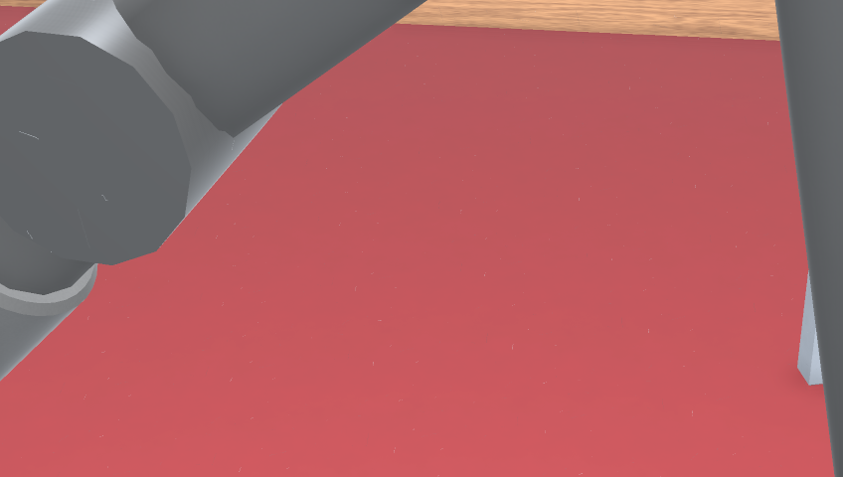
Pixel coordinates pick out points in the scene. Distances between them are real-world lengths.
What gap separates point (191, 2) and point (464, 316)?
75.25 inches

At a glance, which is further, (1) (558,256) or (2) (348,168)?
(2) (348,168)

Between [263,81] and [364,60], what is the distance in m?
2.733

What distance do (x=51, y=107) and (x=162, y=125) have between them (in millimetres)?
34

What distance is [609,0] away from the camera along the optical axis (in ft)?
10.477

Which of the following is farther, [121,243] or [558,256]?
[558,256]

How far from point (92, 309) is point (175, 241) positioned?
0.222m

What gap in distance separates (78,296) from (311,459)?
5.069 ft

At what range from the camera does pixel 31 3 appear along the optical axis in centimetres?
344.2

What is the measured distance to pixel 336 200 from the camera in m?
2.640

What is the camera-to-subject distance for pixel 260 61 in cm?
42.3

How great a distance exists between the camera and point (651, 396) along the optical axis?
2134mm

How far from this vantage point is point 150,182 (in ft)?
1.443

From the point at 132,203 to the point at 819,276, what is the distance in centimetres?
19.3

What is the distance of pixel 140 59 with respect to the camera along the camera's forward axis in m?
0.426

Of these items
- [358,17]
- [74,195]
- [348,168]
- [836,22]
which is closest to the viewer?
[836,22]

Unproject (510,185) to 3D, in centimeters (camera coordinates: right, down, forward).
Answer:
(15.3, -9.2, 266.9)

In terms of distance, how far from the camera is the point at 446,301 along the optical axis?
7.728 feet

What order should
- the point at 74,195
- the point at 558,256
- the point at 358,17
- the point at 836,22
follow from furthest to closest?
the point at 558,256 → the point at 74,195 → the point at 358,17 → the point at 836,22

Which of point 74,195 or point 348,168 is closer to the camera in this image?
point 74,195

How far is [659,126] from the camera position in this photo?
2847 mm

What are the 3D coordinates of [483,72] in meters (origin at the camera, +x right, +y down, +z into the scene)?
(0.124, -0.331, 3.078)

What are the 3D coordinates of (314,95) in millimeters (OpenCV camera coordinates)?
(-207, -277, 3004)
